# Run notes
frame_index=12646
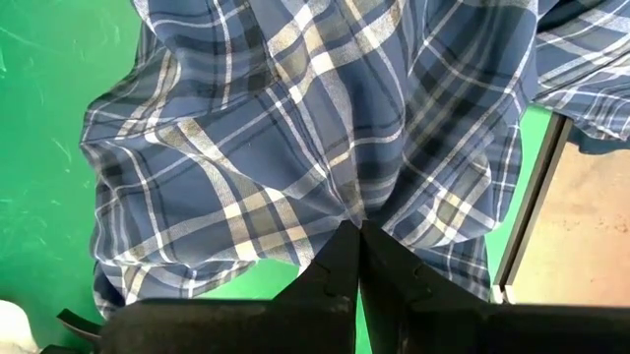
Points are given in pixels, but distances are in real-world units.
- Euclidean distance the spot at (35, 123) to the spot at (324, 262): 0.215 m
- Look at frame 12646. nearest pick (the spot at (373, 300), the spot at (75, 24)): The spot at (373, 300)
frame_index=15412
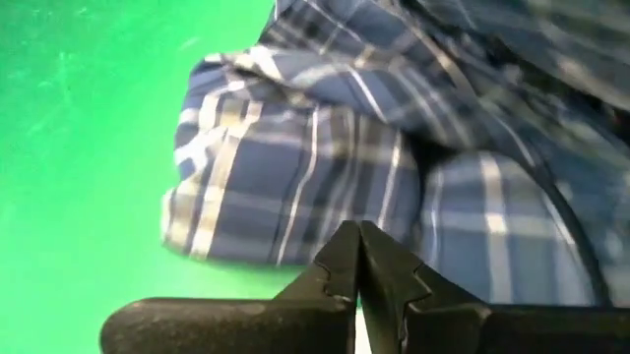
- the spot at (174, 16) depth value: 0.206 m
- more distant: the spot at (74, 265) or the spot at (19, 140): The spot at (19, 140)
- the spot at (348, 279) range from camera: 0.066 m
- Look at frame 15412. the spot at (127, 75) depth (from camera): 0.190 m
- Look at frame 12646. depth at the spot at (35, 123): 0.191 m
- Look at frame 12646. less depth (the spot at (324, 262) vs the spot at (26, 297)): The spot at (324, 262)
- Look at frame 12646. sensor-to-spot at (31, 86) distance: 0.184 m
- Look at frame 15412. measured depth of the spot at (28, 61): 0.196 m
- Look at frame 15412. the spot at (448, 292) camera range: 0.061 m
